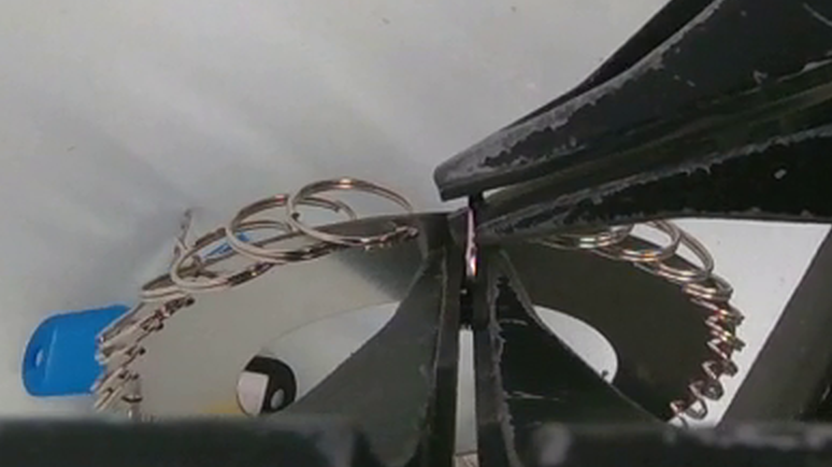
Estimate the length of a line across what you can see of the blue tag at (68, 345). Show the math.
Real span: about 2.4 cm
Endpoints: (49, 397), (82, 311)
Span in pixels = sqrt((82 - 49)^2 + (397 - 311)^2) = 92 px
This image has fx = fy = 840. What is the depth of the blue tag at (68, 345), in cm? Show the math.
Distance = focal length * real span / span in pixels = 840 * 2.4 / 92 = 21.9 cm
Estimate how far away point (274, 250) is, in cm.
15.6
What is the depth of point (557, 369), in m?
0.10
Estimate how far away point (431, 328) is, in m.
0.11
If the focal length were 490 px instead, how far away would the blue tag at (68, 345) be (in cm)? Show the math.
Distance = focal length * real span / span in pixels = 490 * 2.4 / 92 = 12.8 cm
